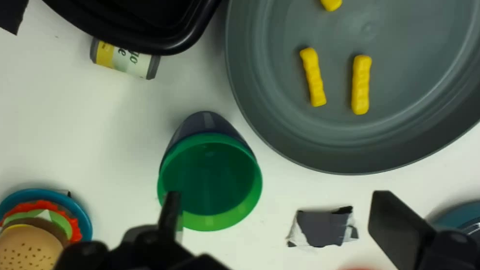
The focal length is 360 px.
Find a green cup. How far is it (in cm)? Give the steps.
Position in the image: (209, 179)
Endpoints: (170, 140), (248, 214)
Apparent span = √((248 − 170)² + (214 − 140)²) = 108 px
Physical span ≈ 9.0 cm
Depth = focal length × physical span / apparent span = 360 × 9.0 / 108 = 30.0 cm
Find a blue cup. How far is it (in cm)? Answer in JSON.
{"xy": [208, 121], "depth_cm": 29.9}
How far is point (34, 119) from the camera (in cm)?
33.8
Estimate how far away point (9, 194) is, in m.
0.375
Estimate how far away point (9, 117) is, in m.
0.336
